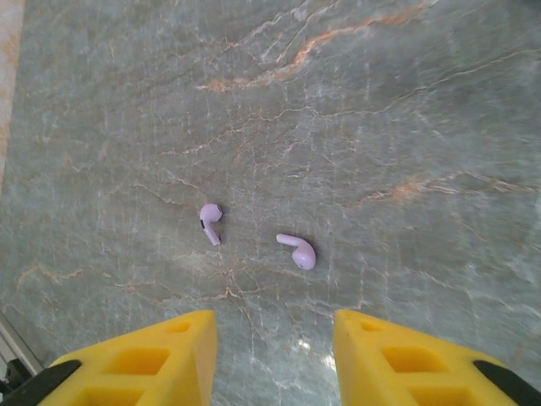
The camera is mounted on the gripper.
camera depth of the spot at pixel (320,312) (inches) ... 8.5
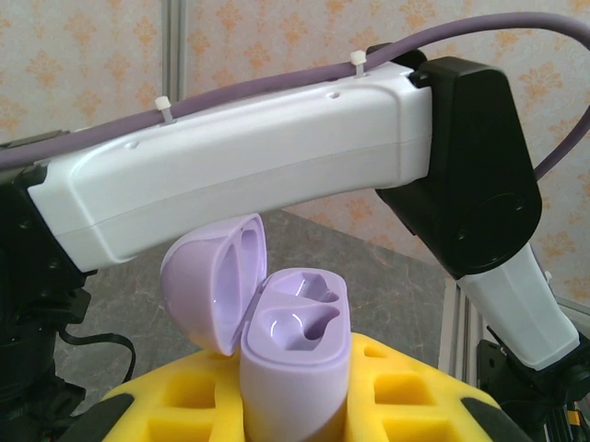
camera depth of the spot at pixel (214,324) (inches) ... 2.4
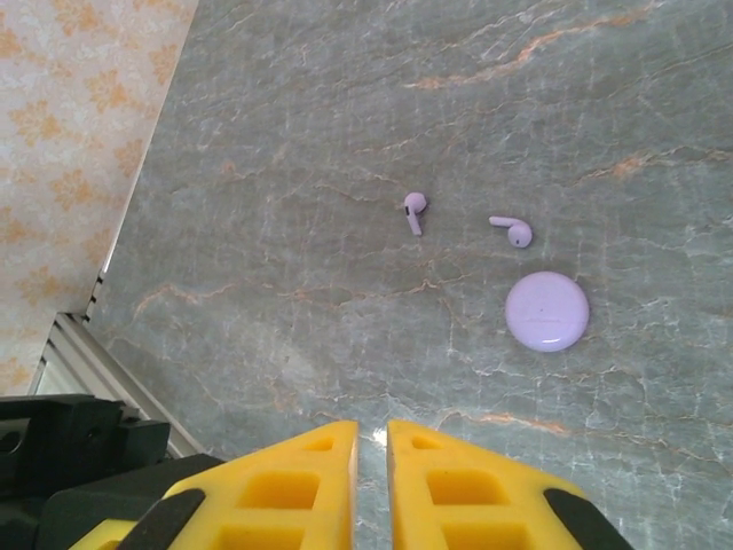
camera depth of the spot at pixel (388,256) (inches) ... 14.1
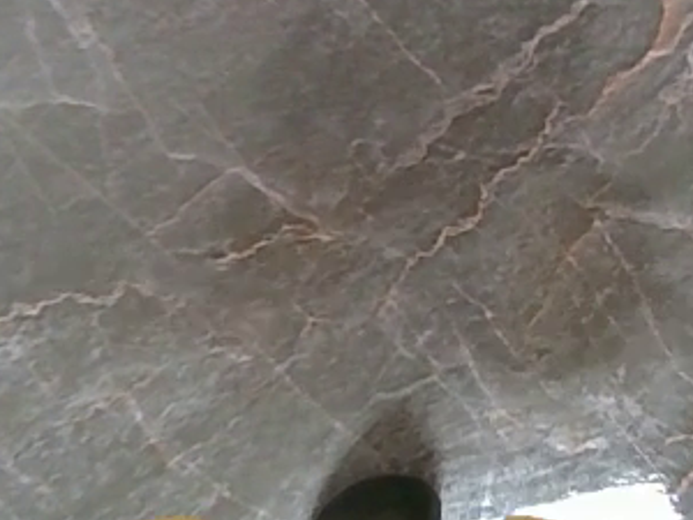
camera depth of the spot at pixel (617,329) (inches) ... 4.4
